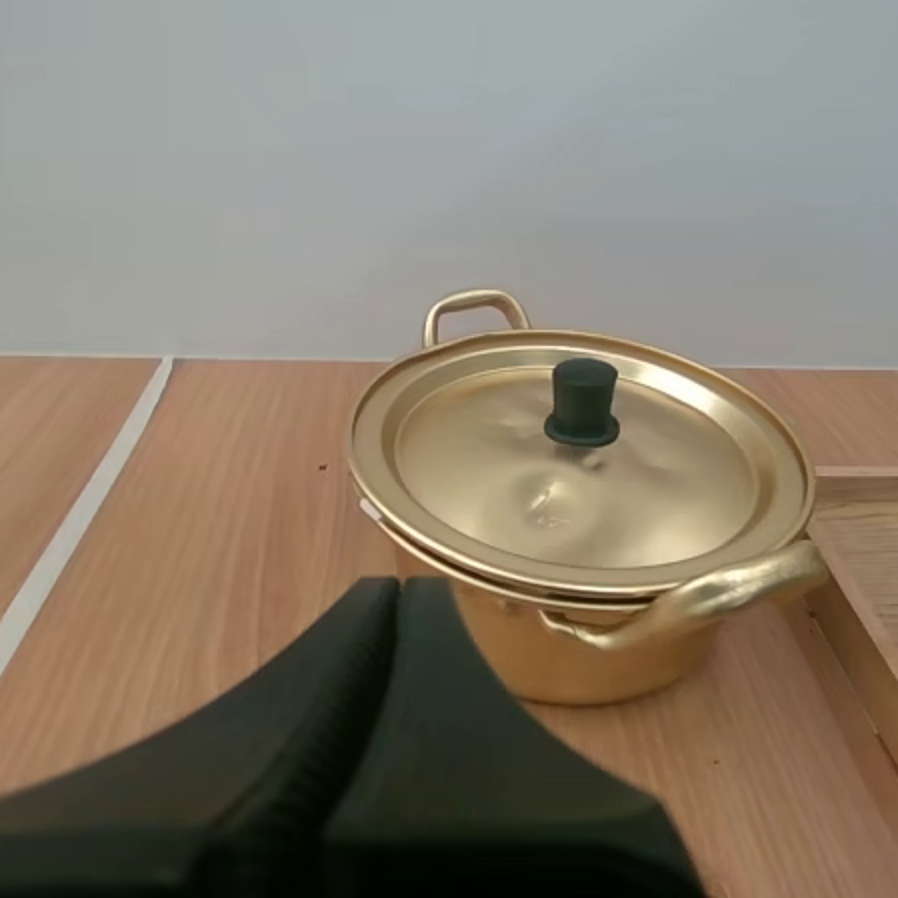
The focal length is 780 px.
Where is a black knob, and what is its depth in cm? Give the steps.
Pixel: (585, 399)
Edges: (579, 445), (586, 358)
Size in the image = sqrt((586 - 579)^2 + (445 - 358)^2) = 87 px
Physical size ≈ 3.2 cm
Distance from the camera = focal length * physical size / size in the image = 780 * 3.2 / 87 = 28.7 cm
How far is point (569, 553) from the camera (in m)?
0.24
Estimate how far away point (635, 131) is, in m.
0.43
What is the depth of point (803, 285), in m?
0.48
